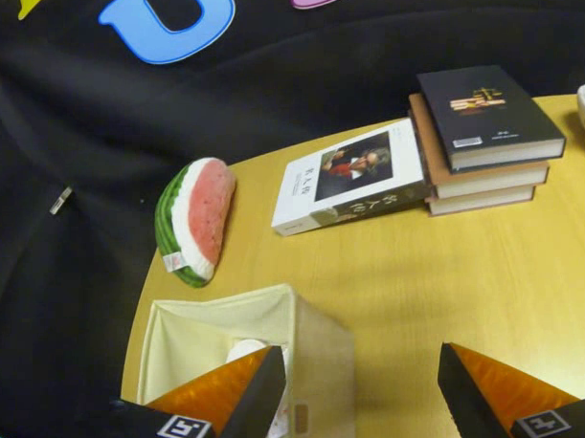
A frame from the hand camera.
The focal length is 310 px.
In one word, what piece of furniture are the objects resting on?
Table
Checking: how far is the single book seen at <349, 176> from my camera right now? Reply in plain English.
Around 19.4 inches.
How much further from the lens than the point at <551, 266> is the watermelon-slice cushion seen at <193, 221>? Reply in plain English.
Just about 10.5 inches.
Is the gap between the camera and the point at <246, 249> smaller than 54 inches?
Yes.
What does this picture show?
A gripper with orange and black fingers is above a yellowish wooden table holding a cream bin, a watermelon-slice plush, a white book with a portrait on its cover and a stack of books, with black fabric behind.
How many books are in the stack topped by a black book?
Three books
